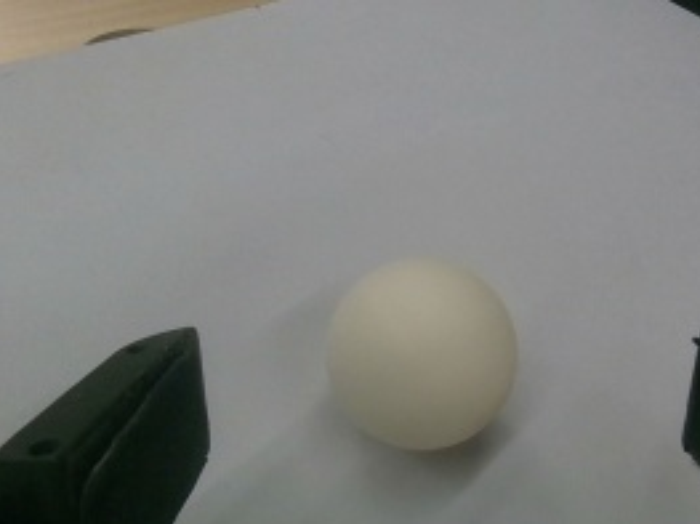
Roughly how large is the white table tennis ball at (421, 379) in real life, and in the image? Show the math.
True size: about 3.7 cm
Endpoints: (421, 259), (421, 448)
Size in the image = 448 - 259 = 189 px
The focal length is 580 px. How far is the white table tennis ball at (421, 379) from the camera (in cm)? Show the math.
Depth = focal length * true size / size in the image = 580 * 3.7 / 189 = 11.4 cm
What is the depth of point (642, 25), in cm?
29.1
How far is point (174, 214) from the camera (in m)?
0.165
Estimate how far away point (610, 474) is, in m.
0.135
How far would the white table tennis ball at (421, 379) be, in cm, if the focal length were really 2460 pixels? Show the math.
Depth = focal length * true size / size in the image = 2460 * 3.7 / 189 = 48.2 cm
